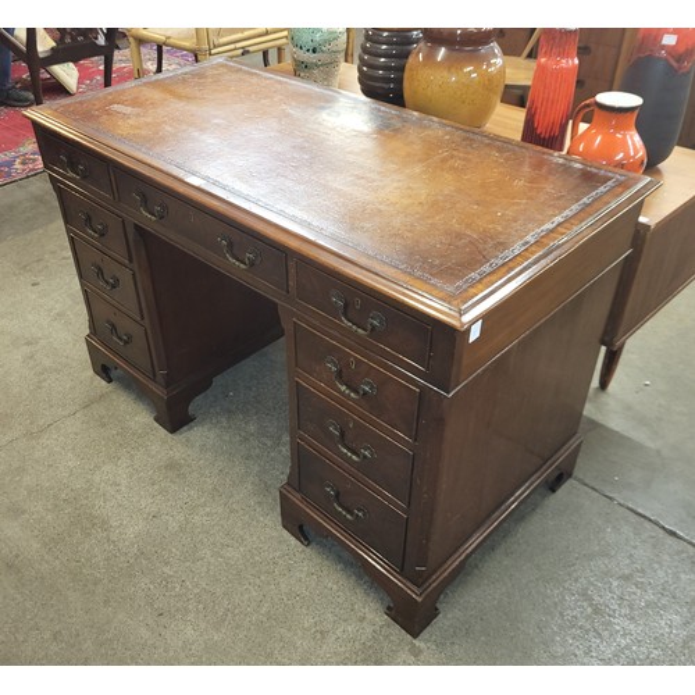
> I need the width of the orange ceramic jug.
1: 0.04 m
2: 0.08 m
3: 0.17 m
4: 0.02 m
3
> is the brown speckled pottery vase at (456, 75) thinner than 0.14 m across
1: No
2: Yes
1
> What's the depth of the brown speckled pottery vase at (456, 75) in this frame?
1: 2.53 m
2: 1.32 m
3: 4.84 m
1
